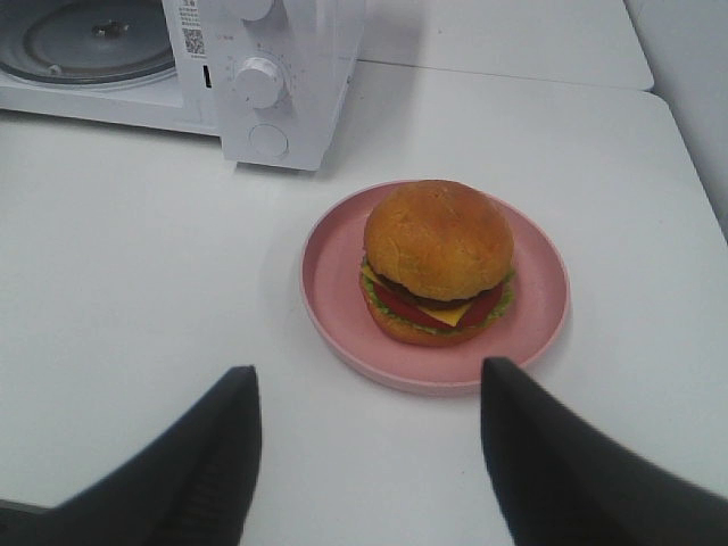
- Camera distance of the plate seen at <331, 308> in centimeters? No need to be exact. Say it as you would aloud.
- forty-four centimetres
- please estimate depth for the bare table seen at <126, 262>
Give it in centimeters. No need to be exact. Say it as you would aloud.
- forty-seven centimetres
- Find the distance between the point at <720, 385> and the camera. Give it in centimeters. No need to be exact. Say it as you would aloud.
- forty-two centimetres
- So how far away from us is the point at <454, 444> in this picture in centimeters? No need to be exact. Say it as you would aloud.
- thirty-eight centimetres
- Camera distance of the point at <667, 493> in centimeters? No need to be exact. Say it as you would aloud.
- seven centimetres
